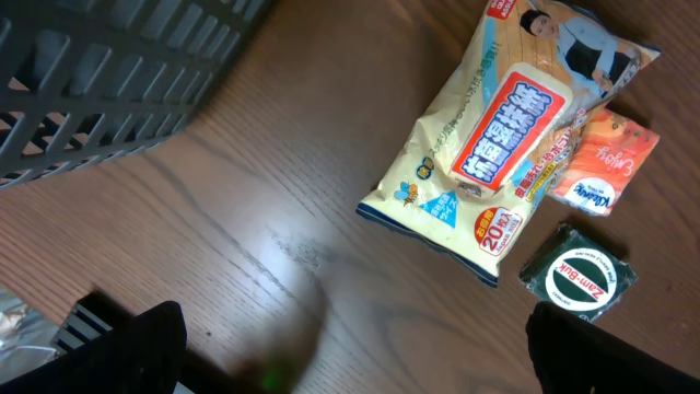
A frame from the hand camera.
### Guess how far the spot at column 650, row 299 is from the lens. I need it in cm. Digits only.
31.3

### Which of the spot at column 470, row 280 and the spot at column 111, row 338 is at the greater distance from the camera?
spot at column 470, row 280

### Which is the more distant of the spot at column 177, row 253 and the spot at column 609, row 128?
spot at column 177, row 253

